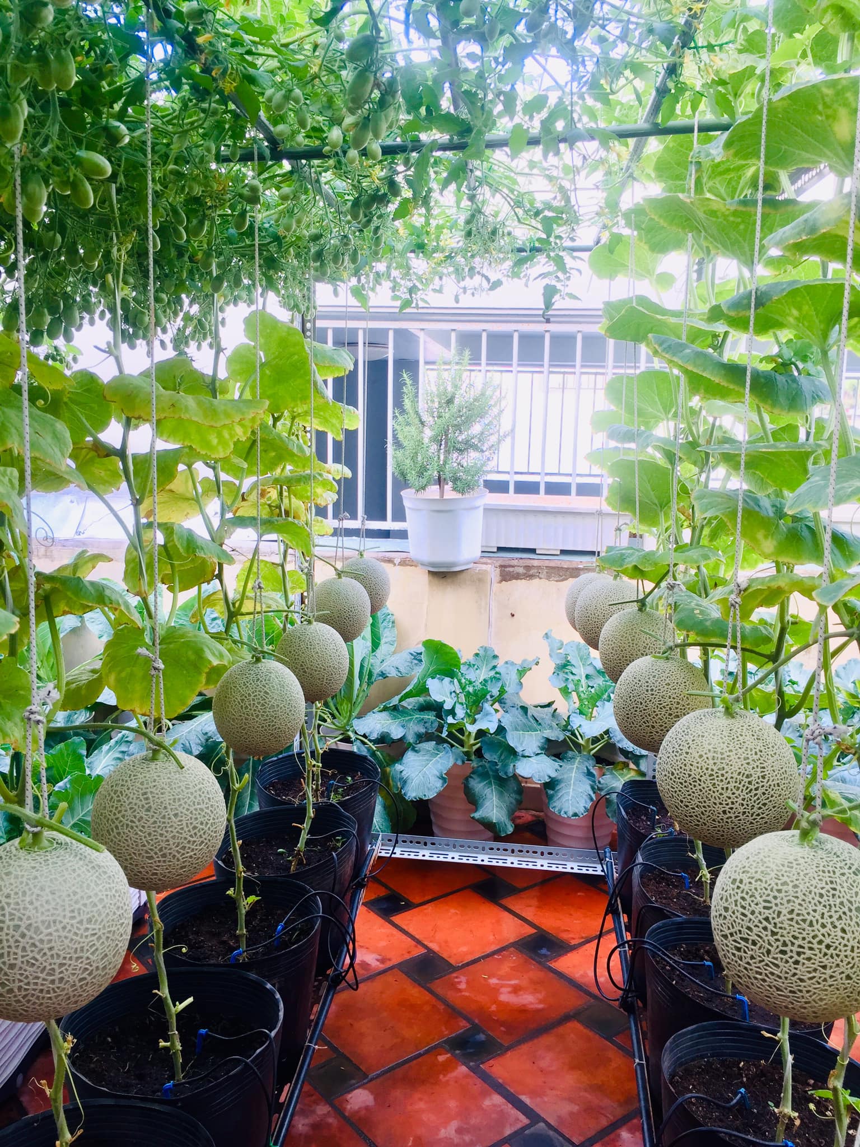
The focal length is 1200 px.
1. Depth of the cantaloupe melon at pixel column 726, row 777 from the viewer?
1.37 m
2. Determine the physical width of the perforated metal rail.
0.05 m
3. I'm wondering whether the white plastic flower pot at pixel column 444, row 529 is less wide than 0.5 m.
yes
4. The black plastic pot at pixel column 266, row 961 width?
0.28 m
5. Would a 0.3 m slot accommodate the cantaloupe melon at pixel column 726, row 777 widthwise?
yes
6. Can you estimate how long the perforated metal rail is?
0.51 m
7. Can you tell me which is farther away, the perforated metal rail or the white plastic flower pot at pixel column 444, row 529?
the white plastic flower pot
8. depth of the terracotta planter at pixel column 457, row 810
2.94 m
